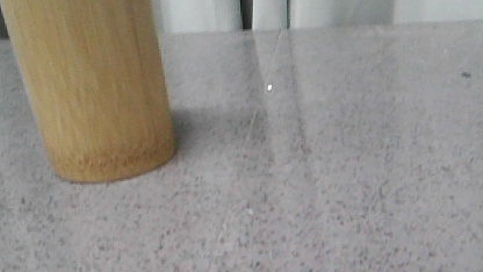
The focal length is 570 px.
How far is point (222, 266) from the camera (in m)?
0.259
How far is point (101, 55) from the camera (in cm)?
29.8
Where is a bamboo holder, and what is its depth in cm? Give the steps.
Position in the image: (83, 55)
Opposite edges: (19, 67), (158, 42)
Size in the image = √((158 − 19)² + (67 − 42)²) = 141 px
Actual size ≈ 7.4 cm
Distance from the camera = focal length × actual size / size in the image = 570 × 7.4 / 141 = 29.9 cm
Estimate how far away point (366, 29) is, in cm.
61.6
